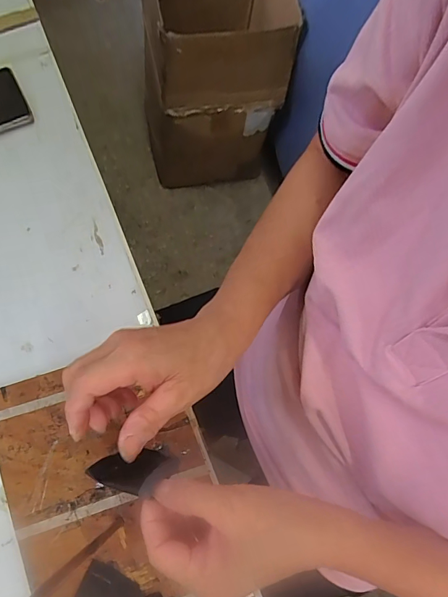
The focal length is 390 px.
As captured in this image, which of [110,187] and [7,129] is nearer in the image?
[7,129]

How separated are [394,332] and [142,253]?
1.158 metres

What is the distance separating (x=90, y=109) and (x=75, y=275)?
127.2 centimetres

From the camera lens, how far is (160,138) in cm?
127.0

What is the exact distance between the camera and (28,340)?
36.5 cm

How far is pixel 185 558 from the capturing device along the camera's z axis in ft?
0.589

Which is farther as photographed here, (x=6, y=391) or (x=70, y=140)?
(x=70, y=140)

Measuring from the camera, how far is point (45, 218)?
43.7cm

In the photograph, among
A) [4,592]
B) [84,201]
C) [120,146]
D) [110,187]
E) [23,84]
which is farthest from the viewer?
[120,146]

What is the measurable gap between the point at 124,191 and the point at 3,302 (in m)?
1.106

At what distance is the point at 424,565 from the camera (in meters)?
0.212

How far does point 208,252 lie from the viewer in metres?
1.364

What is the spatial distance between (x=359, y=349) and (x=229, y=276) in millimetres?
107

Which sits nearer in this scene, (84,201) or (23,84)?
(84,201)

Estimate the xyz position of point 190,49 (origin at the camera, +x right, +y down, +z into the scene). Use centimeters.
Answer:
(-10.2, -53.7, 109.5)

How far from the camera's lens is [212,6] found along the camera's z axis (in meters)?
1.391

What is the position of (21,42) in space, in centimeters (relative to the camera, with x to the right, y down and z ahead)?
(-26.0, -30.0, 55.1)

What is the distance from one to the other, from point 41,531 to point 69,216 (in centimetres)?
33.1

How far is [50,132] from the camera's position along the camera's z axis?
49.1cm

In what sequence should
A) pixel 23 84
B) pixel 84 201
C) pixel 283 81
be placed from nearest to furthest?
pixel 84 201, pixel 23 84, pixel 283 81

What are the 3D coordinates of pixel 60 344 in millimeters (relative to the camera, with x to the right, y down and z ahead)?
(-165, 48, 368)

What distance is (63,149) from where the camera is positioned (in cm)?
48.4

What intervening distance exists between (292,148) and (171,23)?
49.5 centimetres
